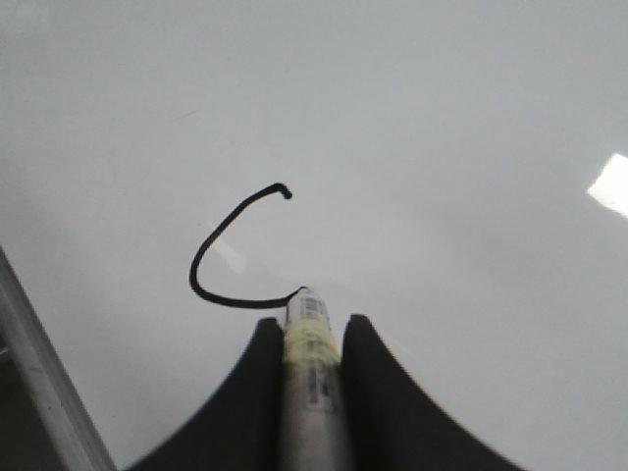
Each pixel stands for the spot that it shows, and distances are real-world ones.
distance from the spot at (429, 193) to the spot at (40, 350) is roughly 19.5 cm
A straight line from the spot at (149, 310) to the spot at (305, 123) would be 11.7 cm long.
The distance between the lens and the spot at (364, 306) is 20.5 cm.
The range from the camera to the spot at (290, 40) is 26.2 cm.
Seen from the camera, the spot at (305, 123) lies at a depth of 24.1 cm.
